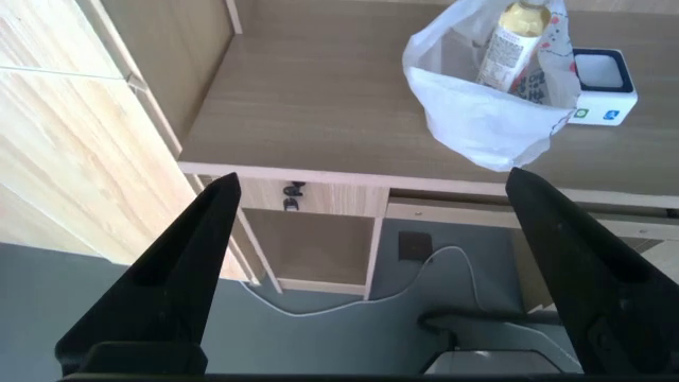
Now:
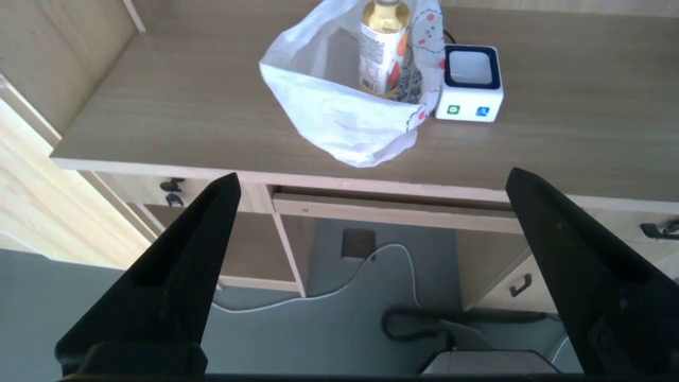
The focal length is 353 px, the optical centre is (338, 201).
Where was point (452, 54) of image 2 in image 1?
[577, 58]
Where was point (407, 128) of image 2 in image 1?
[551, 133]
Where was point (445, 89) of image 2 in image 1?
[580, 93]
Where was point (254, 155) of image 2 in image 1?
[386, 159]
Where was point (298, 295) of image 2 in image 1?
[361, 298]
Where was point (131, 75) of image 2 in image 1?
[238, 78]
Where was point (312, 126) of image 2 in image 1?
[457, 131]
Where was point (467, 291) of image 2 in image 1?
[528, 294]
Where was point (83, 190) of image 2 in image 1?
[181, 194]
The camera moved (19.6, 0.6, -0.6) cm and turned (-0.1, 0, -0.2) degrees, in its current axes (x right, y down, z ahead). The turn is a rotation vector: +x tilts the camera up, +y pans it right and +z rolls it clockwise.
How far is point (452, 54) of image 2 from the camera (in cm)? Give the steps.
Match in image 1: (577, 58)
Lens distortion: small
Corrected for the turn = (577, 58) rotated by (0.1, 0, 0.2) degrees = (578, 58)
Disparity in x = 578 - 452 = 126 px
Pixels from centre = 578 - 338 = 240 px
Depth = (focal length * move right - pixels from centre * move ahead) / disparity = (353 * 19.6 - 240 * (-0.6)) / 126 = (6918.8 - (-144)) / 126 = 7062.8 / 126 = 56.1 cm
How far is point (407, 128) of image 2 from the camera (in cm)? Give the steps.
Match in image 1: (551, 133)
Lens distortion: small
Corrected for the turn = (551, 133) rotated by (0.1, 0, 0.2) degrees = (551, 133)
Disparity in x = 551 - 407 = 144 px
Pixels from centre = 551 - 338 = 213 px
Depth = (focal length * move right - pixels from centre * move ahead) / disparity = (353 * 19.6 - 213 * (-0.6)) / 144 = (6918.8 - (-127.8)) / 144 = 7046.6 / 144 = 48.9 cm
